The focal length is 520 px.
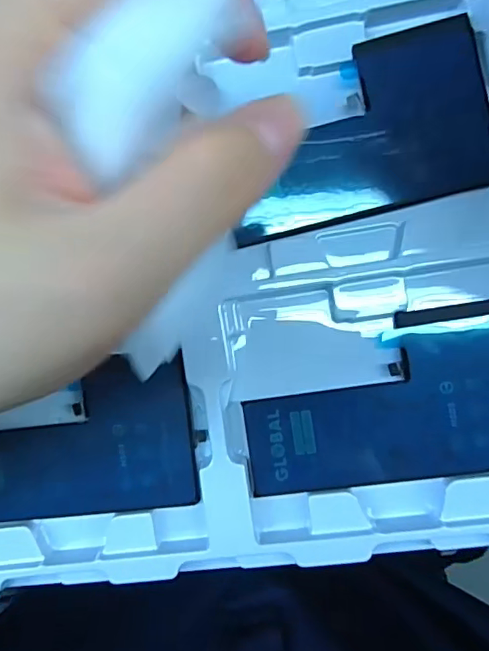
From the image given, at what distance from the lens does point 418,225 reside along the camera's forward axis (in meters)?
0.218

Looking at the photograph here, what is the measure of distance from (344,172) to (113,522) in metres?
0.172

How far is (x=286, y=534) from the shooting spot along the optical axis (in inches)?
8.35

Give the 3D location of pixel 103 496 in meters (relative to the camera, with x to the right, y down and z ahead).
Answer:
(-0.060, 0.073, 0.210)

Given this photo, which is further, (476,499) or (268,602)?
(268,602)

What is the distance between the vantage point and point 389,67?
0.696ft

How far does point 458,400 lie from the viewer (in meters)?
0.210

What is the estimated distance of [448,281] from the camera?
0.215 meters

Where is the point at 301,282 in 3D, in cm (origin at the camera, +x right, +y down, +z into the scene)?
(2.1, -1.7, 21.6)

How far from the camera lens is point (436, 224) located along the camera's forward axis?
218mm

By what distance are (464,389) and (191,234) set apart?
0.150 m

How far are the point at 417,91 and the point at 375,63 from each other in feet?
0.065

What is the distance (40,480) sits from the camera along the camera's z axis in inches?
8.32

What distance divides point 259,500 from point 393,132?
0.158 meters

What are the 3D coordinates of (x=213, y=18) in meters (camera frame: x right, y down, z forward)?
(-0.007, -0.062, 0.106)

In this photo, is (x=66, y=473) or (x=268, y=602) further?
(x=268, y=602)

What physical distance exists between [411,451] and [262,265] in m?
0.093

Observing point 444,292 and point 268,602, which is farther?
point 268,602

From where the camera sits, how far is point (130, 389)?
21.3 centimetres

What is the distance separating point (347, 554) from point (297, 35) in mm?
207

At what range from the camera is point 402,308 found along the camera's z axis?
21.5cm
